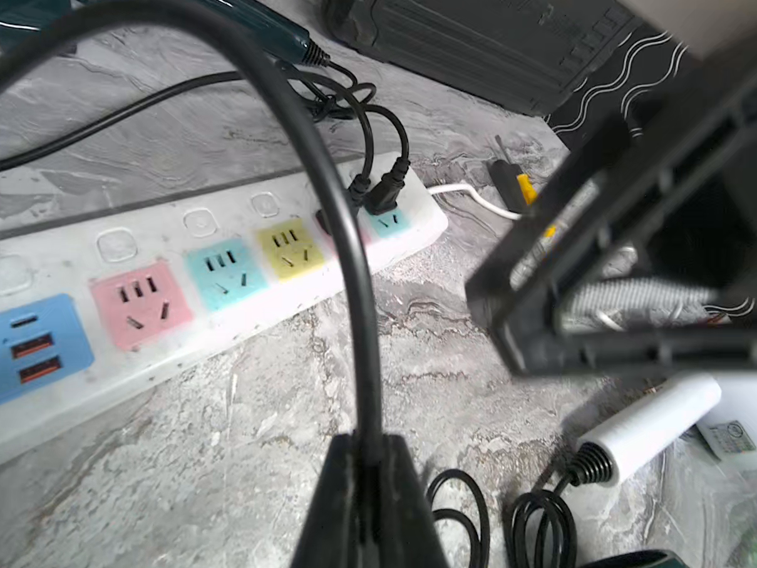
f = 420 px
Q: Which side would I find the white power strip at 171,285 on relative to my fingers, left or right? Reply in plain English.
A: Left, as far as I can tell.
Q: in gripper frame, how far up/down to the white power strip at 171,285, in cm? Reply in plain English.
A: Go 3.1cm down.
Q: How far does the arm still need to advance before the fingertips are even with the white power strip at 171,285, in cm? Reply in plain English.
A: Something like 10.9cm.
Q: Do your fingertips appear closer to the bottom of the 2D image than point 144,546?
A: No.
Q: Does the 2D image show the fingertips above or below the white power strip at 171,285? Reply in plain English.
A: The fingertips appear below the white power strip at 171,285 in the 2D image.
